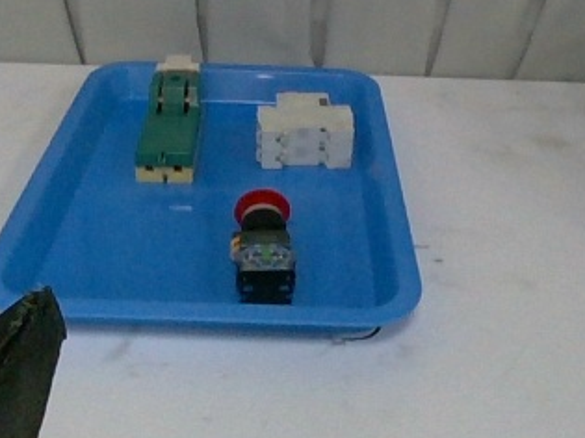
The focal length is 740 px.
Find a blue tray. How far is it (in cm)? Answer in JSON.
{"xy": [88, 244], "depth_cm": 50.6}
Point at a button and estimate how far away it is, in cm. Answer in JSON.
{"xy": [262, 244], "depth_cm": 46.2}
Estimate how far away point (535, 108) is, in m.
0.706
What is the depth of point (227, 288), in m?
0.475
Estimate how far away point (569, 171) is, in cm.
60.9
